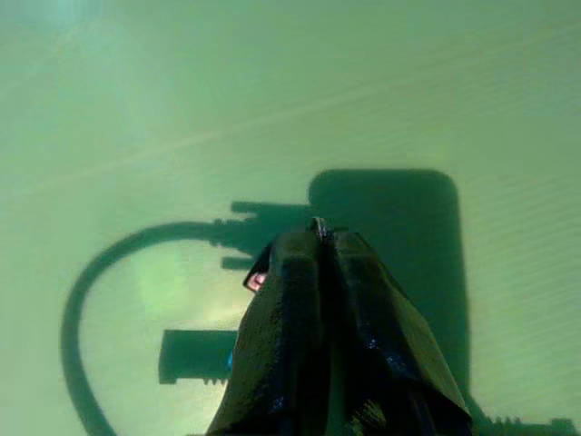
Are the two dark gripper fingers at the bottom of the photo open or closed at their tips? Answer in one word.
Closed
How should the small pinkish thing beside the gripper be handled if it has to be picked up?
Gently, with a light grip
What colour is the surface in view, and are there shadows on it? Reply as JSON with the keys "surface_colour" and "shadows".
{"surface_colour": "green", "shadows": true}
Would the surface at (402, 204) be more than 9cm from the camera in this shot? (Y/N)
Y
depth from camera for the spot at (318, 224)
About 11cm.
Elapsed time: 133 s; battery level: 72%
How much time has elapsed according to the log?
The elapsed time is 133 s.
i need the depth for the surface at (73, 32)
14cm, roughly.
